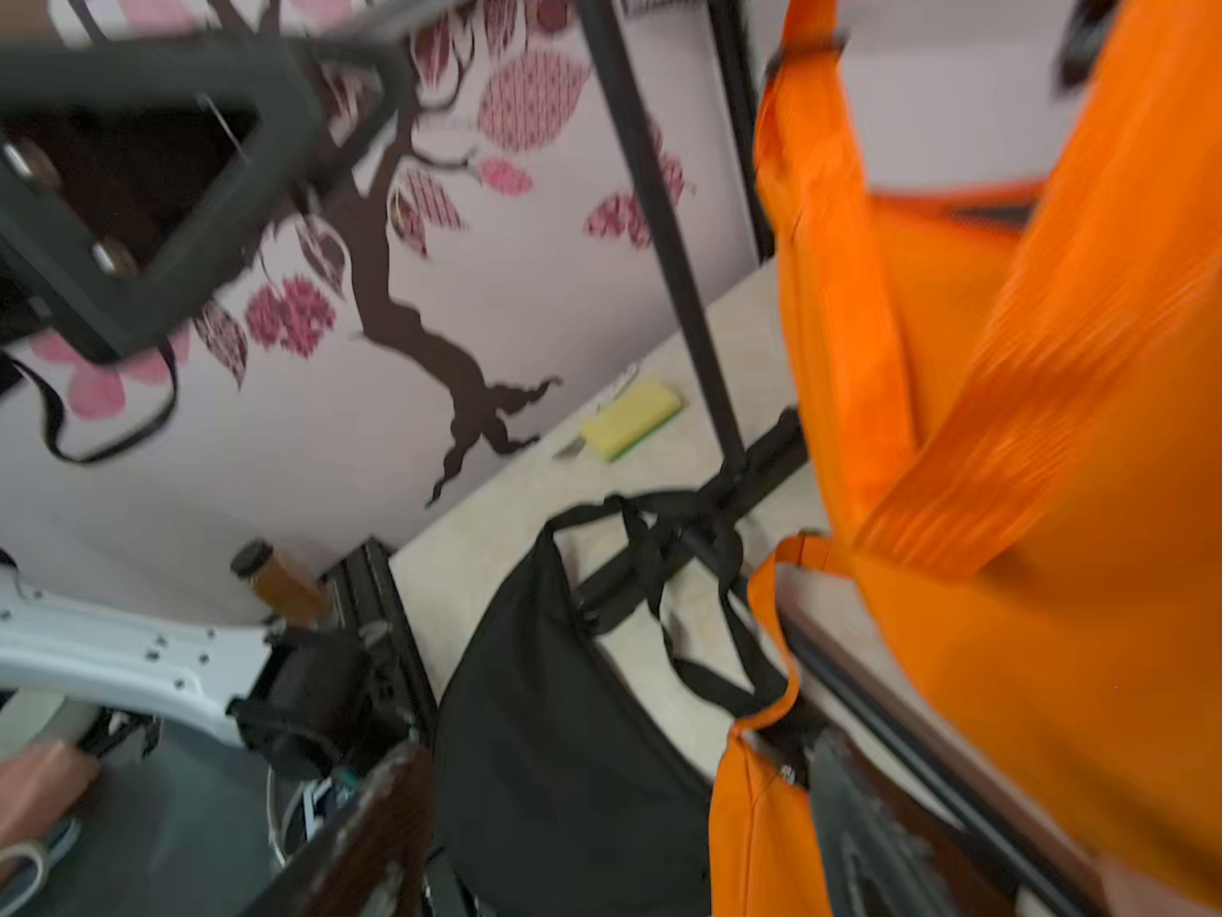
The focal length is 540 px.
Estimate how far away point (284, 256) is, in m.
0.564
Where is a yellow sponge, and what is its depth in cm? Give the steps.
Position in the image: (647, 405)
Edges: (590, 447), (669, 388)
Size in the image = √((669 - 590)² + (447 - 388)²) = 99 px
True size ≈ 11.9 cm
Depth = focal length · true size / size in the image = 540 · 11.9 / 99 = 64.9 cm
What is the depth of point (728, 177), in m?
0.805
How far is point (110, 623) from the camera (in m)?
0.364
